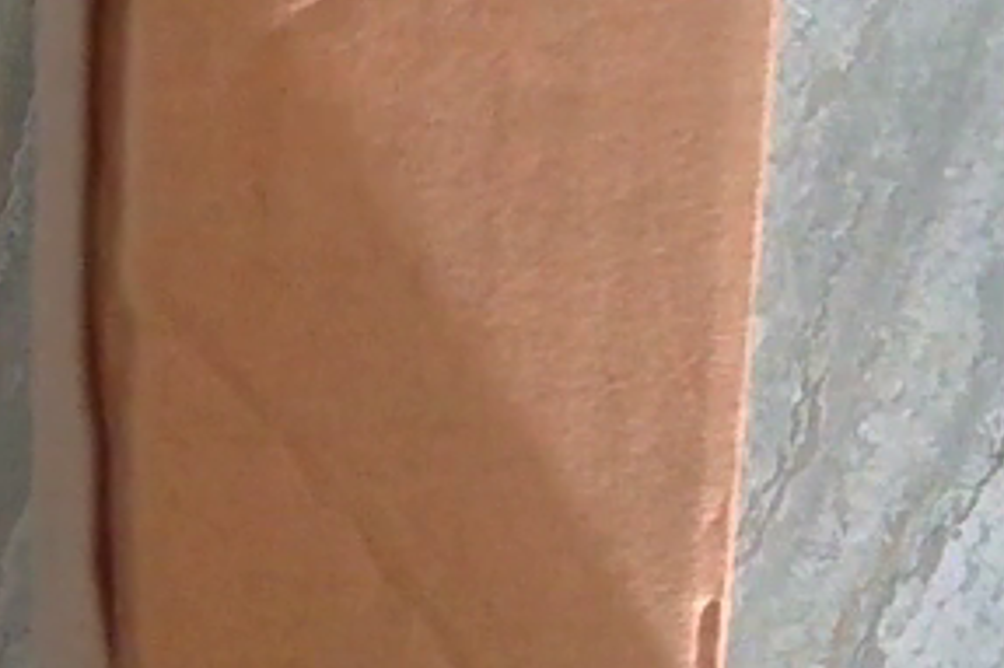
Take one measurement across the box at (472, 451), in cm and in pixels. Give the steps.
Physical size ≈ 3.9 cm
Edge pixels: (40, 451), (736, 451)
Size in the image = 736 - 40 = 696 px
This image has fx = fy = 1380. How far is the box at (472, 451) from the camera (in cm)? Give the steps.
Depth = focal length × physical size / size in the image = 1380 × 3.9 / 696 = 7.7 cm
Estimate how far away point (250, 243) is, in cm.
7.1
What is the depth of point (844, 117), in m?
0.187
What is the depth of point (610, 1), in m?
0.074
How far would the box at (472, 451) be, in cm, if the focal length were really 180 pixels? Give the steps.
Depth = focal length × physical size / size in the image = 180 × 3.9 / 696 = 1.0 cm
